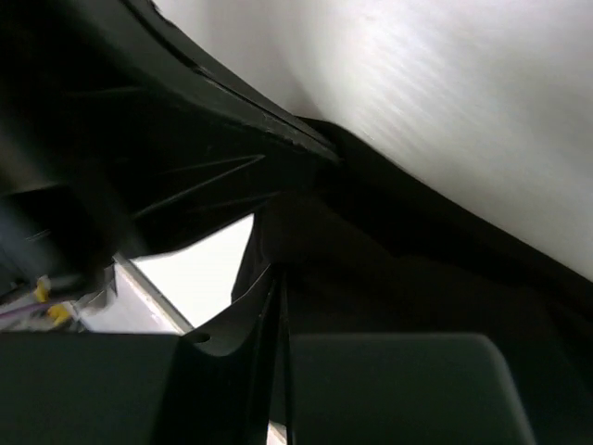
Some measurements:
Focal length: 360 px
Measure the surface at <231, 298> to the clothing at <426, 269>, straight line.
[1] 10.3 centimeters
[2] 32.9 centimeters
[3] 58.7 centimeters
[4] 18.4 centimeters
Answer: 4
Tell me how far into the scene the clothing at <426, 269> sits, measured from the camera.
[1] 15.0 centimeters
[2] 28.5 centimeters
Answer: 1
Does the surface at <550, 73> lie beyond 4 centimeters of the camera?
[1] Yes
[2] No
Answer: 1
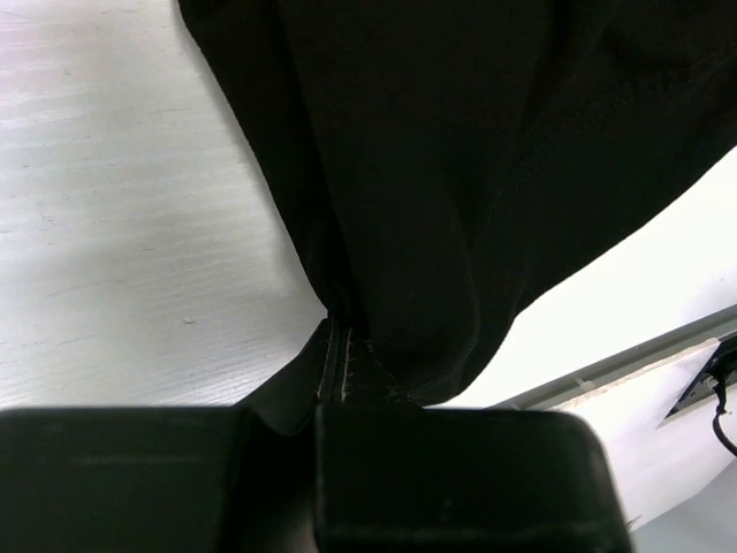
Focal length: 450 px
Measure the clothing at <461, 173> to the rail at <645, 357>, straight line.
[1] 17.6 centimeters
[2] 28.2 centimeters
[3] 6.9 centimeters
[4] 11.0 centimeters
Answer: 2
Tell me how far into the scene the clothing at <461, 173> sits, measured from the camera.
[1] 15.0 centimeters
[2] 7.3 centimeters
[3] 30.9 centimeters
[4] 3.5 centimeters
Answer: 1
Does the surface at <572, 38> lie beyond 30 centimeters of the camera?
[1] No
[2] Yes
Answer: 1
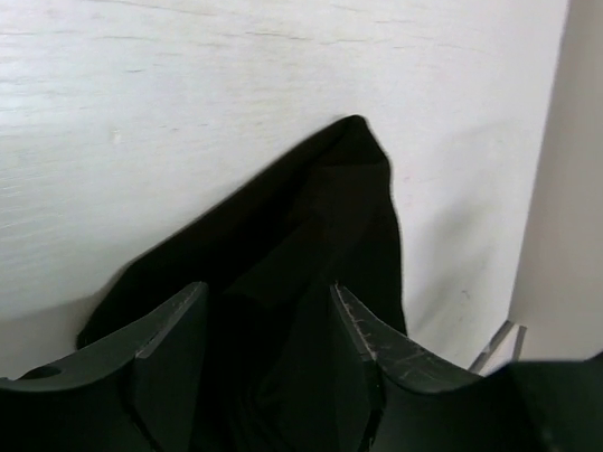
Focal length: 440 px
Measure the surface at <364, 345> to the black cloth at <313, 207>, straight line.
[1] 13.1 centimeters
[2] 19.7 centimeters
Answer: 1
Tell me how far into the scene the black cloth at <313, 207> sits, measured from the camera.
[1] 94.5 centimeters
[2] 10.5 centimeters
[3] 21.8 centimeters
[4] 45.3 centimeters
Answer: 3
Does the surface at <506, 300> lie beyond 90 centimeters of the camera?
[1] Yes
[2] No
Answer: 2
